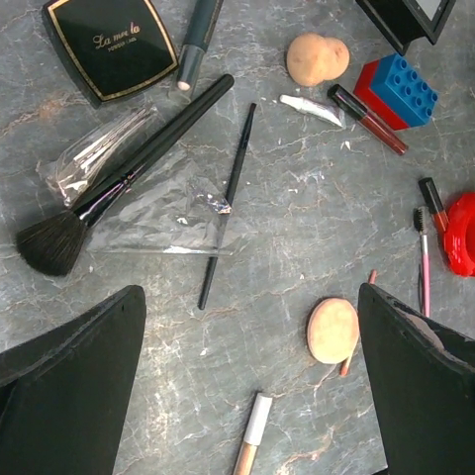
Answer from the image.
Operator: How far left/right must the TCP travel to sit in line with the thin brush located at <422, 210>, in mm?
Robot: 177 right
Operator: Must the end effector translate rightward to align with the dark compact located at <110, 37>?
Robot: no
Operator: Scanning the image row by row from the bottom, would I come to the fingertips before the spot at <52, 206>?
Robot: yes
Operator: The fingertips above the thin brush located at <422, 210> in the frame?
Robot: no
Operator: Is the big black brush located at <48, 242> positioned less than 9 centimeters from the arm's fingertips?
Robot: no
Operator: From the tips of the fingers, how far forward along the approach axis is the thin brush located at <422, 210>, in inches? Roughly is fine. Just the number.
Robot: 9
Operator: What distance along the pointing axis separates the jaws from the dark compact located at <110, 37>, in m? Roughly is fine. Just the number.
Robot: 0.18
